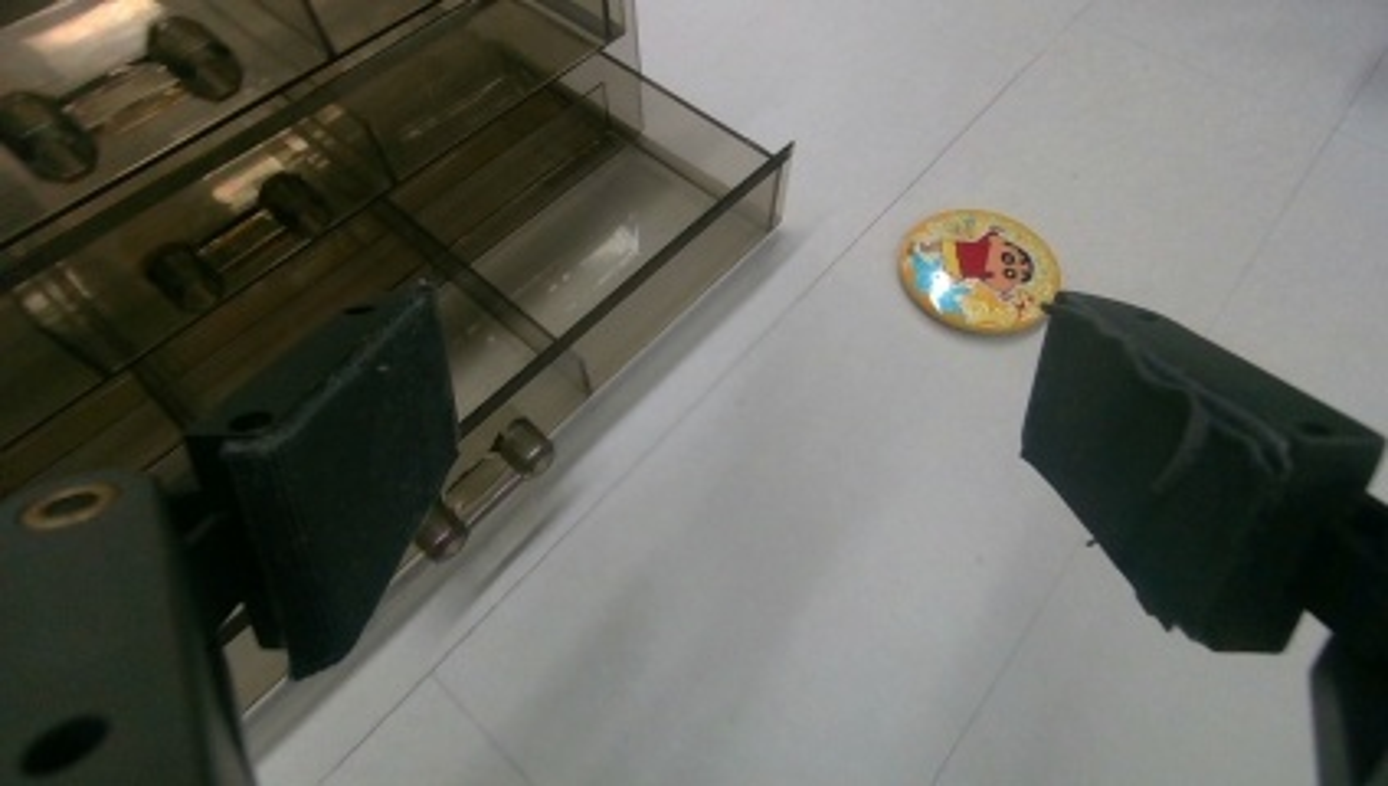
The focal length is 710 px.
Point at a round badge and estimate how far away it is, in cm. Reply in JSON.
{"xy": [980, 270], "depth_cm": 19.6}
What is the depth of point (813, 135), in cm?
23.1
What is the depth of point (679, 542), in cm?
16.5
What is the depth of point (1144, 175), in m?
0.224
